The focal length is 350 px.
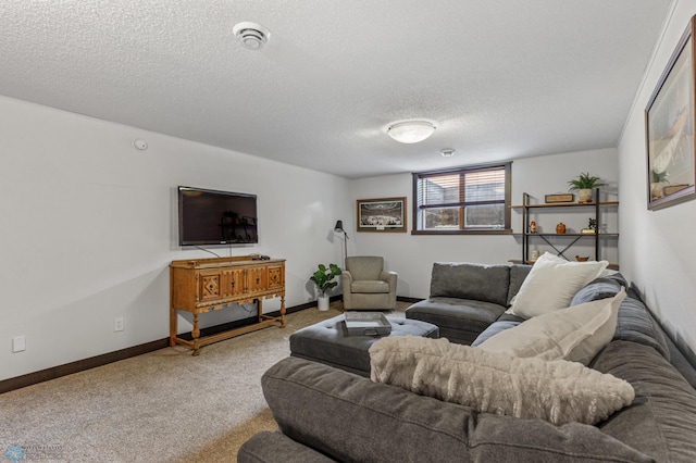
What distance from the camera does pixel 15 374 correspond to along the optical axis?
268 centimetres

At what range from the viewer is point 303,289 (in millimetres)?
5438

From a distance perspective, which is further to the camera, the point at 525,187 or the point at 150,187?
the point at 525,187

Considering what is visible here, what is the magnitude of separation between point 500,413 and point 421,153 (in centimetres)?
408

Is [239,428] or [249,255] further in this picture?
[249,255]

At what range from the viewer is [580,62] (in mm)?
2156

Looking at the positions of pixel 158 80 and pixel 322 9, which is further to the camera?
pixel 158 80

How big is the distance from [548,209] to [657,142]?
295 cm

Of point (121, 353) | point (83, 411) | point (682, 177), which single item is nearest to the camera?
point (682, 177)

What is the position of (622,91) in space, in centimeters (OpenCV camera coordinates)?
(204, -104, 258)

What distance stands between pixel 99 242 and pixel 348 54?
9.10 feet

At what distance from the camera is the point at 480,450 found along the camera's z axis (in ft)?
1.89

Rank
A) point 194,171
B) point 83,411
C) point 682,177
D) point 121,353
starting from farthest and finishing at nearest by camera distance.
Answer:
point 194,171 > point 121,353 > point 83,411 > point 682,177

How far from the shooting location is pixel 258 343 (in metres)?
3.70

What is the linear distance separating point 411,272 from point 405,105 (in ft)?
11.5

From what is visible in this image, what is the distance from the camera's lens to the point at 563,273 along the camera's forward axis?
255 centimetres

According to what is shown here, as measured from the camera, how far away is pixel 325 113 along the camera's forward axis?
9.89 feet

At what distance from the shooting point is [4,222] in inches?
104

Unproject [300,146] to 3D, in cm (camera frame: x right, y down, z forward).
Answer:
(-56, -101, 410)

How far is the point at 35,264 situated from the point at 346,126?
113 inches

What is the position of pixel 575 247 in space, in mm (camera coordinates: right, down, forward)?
(2940, 203, 4480)

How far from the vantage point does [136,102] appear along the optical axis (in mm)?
2771

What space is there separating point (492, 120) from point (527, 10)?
5.25ft
